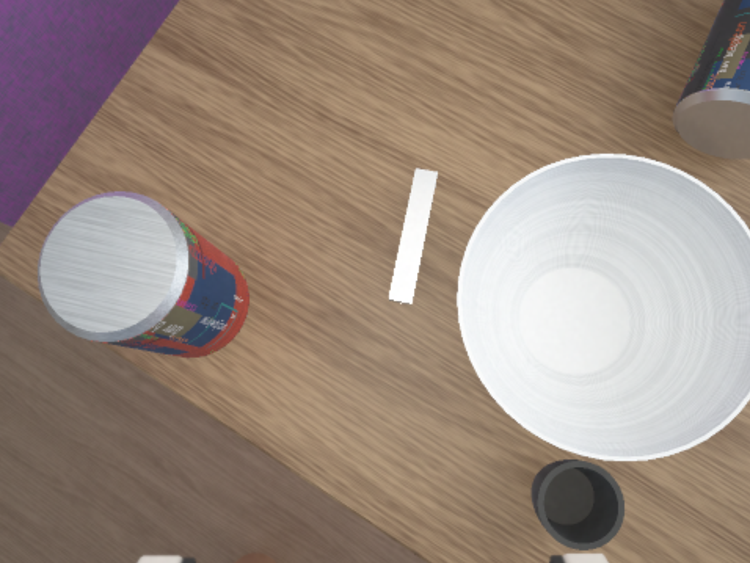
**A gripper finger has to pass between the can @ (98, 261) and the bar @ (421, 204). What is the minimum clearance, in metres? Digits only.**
0.09

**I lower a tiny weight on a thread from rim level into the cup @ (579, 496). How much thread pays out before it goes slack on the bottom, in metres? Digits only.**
0.03

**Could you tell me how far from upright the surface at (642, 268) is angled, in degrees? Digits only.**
40

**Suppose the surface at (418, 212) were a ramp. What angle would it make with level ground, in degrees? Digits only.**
0

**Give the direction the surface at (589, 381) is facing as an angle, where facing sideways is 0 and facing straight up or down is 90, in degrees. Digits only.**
44

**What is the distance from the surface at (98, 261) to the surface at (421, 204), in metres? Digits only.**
0.20

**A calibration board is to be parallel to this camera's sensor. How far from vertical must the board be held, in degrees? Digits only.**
77

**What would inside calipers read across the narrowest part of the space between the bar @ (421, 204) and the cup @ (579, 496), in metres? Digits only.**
0.13

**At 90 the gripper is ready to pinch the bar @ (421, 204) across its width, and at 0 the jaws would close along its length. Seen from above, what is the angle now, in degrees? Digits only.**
78

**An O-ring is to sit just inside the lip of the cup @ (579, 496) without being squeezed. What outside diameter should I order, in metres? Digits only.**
0.04

